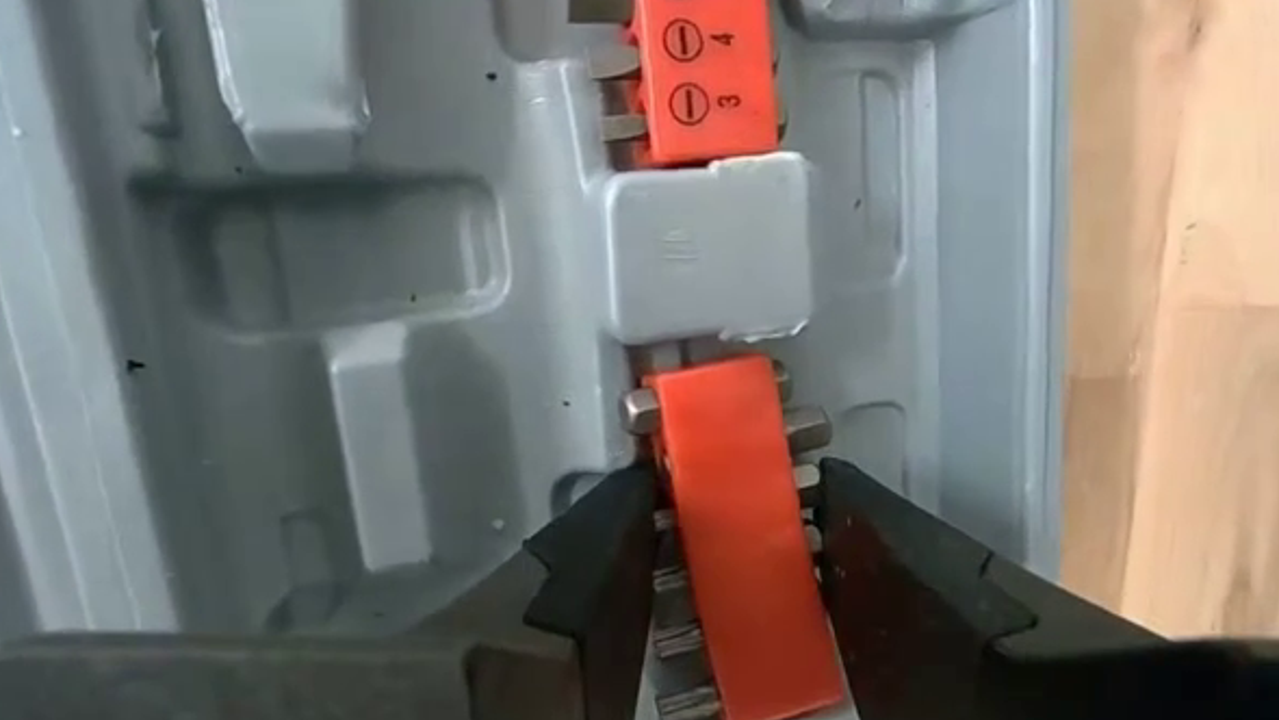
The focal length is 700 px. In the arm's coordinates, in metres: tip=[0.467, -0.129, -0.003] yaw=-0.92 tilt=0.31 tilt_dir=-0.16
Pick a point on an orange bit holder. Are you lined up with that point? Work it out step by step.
Orange bit holder: pixel (740, 580)
Spot straight below the gripper: (731, 491)
Offset right in the picture: about -0.005 m
Offset up in the picture: about -0.006 m
Picture right, in the arm's axes = (cos(yaw), sin(yaw)) = (cos(-0.92), sin(-0.92)) = (0.606, -0.796)
Picture up, in the arm's axes = (-sin(yaw), cos(yaw)) = (0.796, 0.606)
Move = offset right * picture right + offset up * picture up = -0.005 * (0.606, -0.796) + (-0.006) * (0.796, 0.606) = (-0.008, 0.000) m
Target = tip + move = (0.467, -0.129) + (-0.008, 0.000) = (0.459, -0.129) m
Distance to move = sqrt((-0.008)^2 + 0.000^2) = 0.008 m
Lined up (within 0.02 m)? 0.008 < 0.02, so yes
